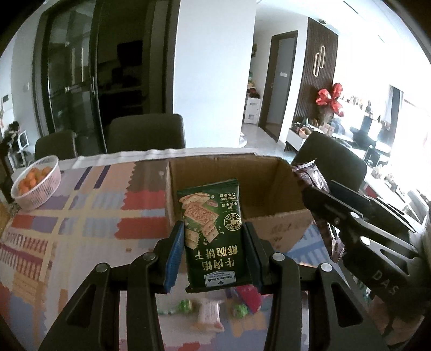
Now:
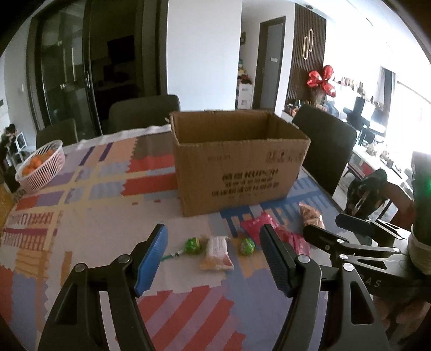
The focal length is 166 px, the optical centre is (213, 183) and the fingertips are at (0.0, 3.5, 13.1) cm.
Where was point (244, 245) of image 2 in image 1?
[237, 311]
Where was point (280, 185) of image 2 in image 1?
[282, 246]
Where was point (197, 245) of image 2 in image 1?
[190, 308]
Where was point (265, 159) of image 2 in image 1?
[270, 231]
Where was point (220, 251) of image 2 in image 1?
[212, 317]
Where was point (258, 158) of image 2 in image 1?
[262, 230]
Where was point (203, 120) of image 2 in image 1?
[203, 168]
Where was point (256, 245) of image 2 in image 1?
[249, 310]
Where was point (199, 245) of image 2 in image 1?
[192, 308]
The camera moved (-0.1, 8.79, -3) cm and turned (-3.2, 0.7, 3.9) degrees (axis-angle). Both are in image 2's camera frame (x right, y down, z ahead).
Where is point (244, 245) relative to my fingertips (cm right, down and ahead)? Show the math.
Same point in image 1: (237, 311)
Lens distortion: too large to triangulate
Depth ~ 24.1 cm
Right of the camera ~ 4.8 cm
Down from the camera ~ 9.6 cm
From the fingertips = (right, down, depth) - fingertips = (4.8, 9.6, 24.1) - (0.0, 3.5, 13.1) = (4.8, 6.1, 11.0) cm
Between the fingers? no
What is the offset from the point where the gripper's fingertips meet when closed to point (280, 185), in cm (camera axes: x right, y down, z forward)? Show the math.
Same point in image 1: (282, 246)
Lens distortion: too large to triangulate
Depth ~ 30.8 cm
Right of the camera ~ 13.1 cm
Down from the camera ~ 0.3 cm
From the fingertips = (right, down, depth) - fingertips = (13.1, 0.3, 30.8) - (0.0, 3.5, 13.1) = (13.1, -3.2, 17.7) cm
Between the fingers? no
